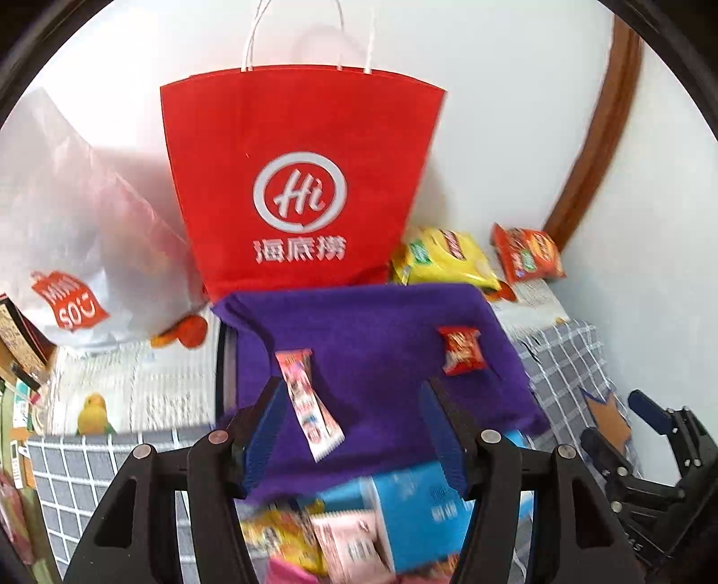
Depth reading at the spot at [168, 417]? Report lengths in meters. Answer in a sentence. Its depth is about 0.23 metres.
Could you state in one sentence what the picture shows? The picture shows a robotic gripper's view of assorted snack packets and shopping bags arranged on and around a purple cloth.
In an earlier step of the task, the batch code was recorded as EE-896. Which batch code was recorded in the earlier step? Batch code EE-896
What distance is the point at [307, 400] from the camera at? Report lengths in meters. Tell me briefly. Roughly 0.24 metres from the viewpoint.
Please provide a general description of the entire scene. A purple cloth is spread in the middle of a table, with a slim pink and white packet and a small red packet lying on it. A large red paper bag and a white plastic bag stand behind it, and more colourful snack packets lie around the cloth. Black gripper fingers with blue pads extend into view from the bottom of the image.
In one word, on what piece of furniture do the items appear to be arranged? Table
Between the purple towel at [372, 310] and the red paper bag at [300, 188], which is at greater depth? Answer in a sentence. My answer is the purple towel.
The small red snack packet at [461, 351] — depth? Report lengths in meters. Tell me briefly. Looks like 0.31 metres.
